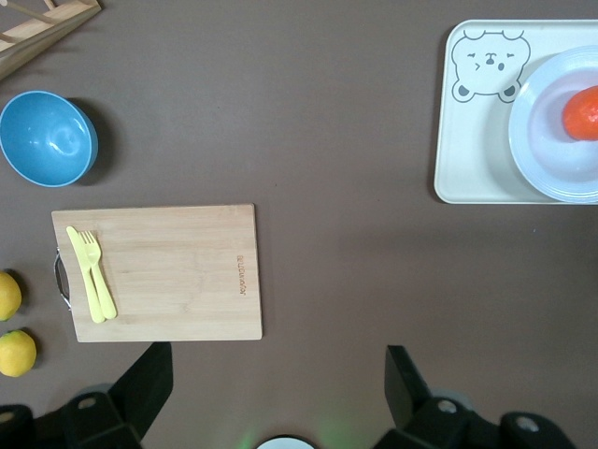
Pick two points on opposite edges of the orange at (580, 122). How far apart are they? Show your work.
Real size ≈ 6.8 cm
Opposite edges: (580, 92), (580, 139)
Apparent size = 139 − 92 = 47 px
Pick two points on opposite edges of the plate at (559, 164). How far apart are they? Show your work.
Real size ≈ 21.0 cm
Opposite edges: (553, 57), (553, 197)
Apparent size = 197 − 57 = 140 px
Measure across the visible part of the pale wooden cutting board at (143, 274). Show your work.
Real size ≈ 32.2 cm
Opposite edges: (68, 277), (257, 271)
Apparent size = √((257 − 68)² + (277 − 271)²) = 189 px
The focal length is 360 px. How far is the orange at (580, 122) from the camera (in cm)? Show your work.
Distance = focal length × real size ÷ apparent size = 360 × 6.8 ÷ 47 = 52.1 cm
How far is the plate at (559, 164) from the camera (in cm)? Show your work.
Distance = focal length × real size ÷ apparent size = 360 × 21.0 ÷ 140 = 54.0 cm
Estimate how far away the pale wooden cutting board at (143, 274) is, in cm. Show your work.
Distance = focal length × real size ÷ apparent size = 360 × 32.2 ÷ 189 = 61.3 cm
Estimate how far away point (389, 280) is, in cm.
61.6
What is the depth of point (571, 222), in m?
0.588
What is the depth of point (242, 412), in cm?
68.2
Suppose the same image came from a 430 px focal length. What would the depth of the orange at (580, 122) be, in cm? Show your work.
Distance = focal length × real size ÷ apparent size = 430 × 6.8 ÷ 47 = 62.2 cm
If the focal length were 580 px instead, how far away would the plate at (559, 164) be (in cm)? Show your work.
Distance = focal length × real size ÷ apparent size = 580 × 21.0 ÷ 140 = 87.0 cm
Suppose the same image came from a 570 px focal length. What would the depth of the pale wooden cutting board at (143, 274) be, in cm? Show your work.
Distance = focal length × real size ÷ apparent size = 570 × 32.2 ÷ 189 = 97.1 cm
